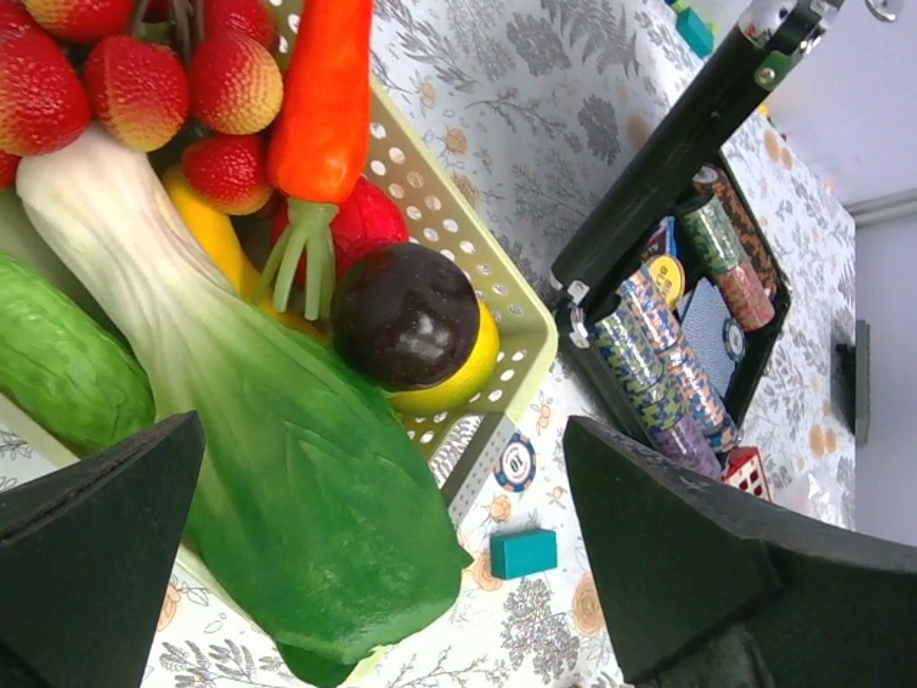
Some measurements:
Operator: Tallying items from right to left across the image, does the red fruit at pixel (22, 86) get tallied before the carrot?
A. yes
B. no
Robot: B
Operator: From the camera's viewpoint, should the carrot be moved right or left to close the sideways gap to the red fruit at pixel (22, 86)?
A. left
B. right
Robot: A
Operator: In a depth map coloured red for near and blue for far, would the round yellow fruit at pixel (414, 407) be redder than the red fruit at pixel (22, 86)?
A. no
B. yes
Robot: A
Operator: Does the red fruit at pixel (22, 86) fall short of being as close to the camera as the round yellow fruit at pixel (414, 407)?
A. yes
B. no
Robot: B
